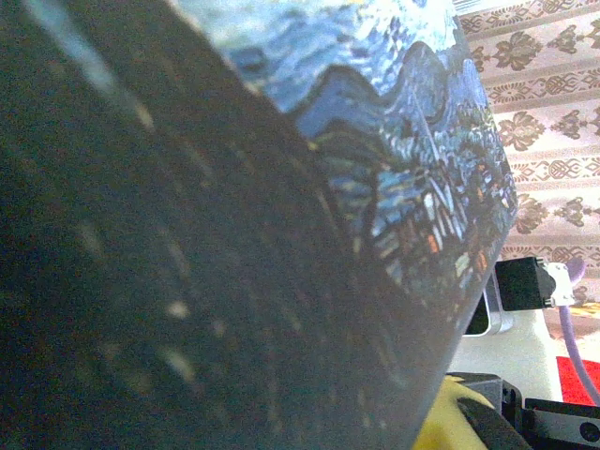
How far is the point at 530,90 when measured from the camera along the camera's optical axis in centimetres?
61.3

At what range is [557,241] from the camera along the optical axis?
1.891 ft

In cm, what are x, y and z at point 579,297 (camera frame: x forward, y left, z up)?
(55.3, -42.4, -11.0)

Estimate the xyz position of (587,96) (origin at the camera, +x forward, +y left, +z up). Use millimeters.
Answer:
(574, -451, 206)

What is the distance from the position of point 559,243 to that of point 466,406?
639mm

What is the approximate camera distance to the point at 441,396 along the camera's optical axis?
0.206 ft

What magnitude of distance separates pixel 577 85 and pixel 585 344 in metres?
0.405

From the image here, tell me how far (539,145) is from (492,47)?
19.8 cm

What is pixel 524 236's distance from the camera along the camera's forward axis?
1.970ft

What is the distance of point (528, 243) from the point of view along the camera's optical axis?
0.597 metres

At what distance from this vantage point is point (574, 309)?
0.554 meters

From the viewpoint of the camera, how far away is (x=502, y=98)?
632mm

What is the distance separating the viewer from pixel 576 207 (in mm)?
569

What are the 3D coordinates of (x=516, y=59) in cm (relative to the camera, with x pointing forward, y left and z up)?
(62.6, -36.9, 28.8)

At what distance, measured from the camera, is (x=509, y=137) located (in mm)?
623
